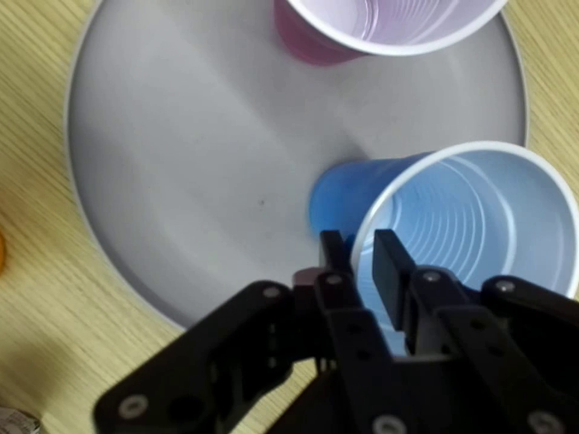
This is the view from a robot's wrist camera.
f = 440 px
The spot at (195, 75) and the spot at (466, 179) differ in depth, and the closer of them is the spot at (466, 179).
A string stretched from the spot at (87, 35) to the spot at (207, 401) would measure two hundred twenty-five millimetres.
The estimated depth of the spot at (207, 401) from the camera is eighty-six millimetres.
